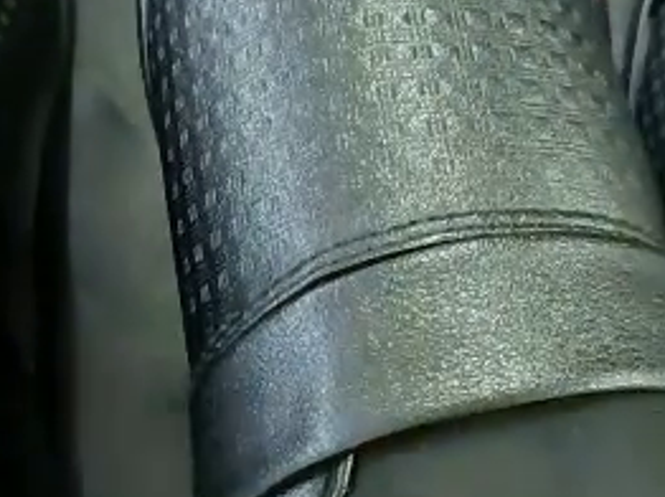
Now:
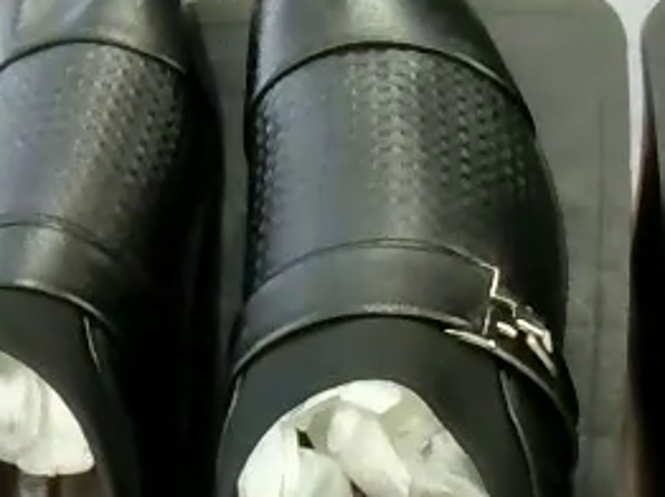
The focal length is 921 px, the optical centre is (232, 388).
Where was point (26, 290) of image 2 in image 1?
out of view
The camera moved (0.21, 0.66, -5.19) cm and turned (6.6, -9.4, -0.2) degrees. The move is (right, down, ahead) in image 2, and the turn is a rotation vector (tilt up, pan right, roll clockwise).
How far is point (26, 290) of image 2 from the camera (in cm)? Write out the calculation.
Same point in image 1: out of view, so can't triangulate
Depth by eye ≈ 21.8 cm
